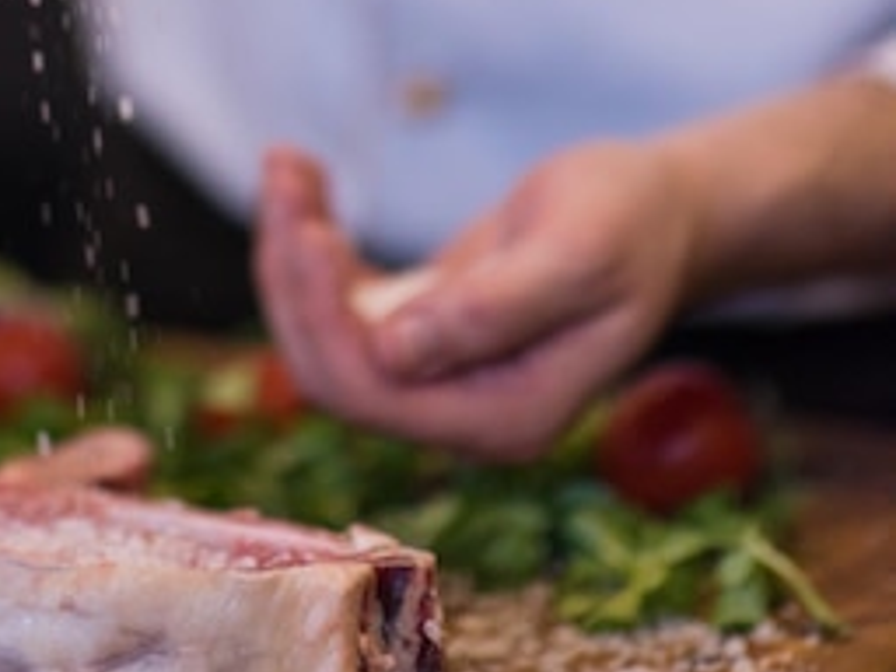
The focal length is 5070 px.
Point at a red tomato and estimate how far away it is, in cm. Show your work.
Pixel: (677, 439)
Opposite edges: (596, 449), (757, 428)
Apparent size = sqrt((757 - 596)^2 + (449 - 428)^2) = 162 px
Actual size: about 4.9 cm
Distance from the camera = focal length * actual size / apparent size = 5070 * 4.9 / 162 = 153.4 cm
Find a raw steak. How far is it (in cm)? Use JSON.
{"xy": [117, 621], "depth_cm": 133.7}
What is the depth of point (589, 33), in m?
1.69
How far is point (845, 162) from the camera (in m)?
1.55
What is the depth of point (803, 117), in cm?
154.9
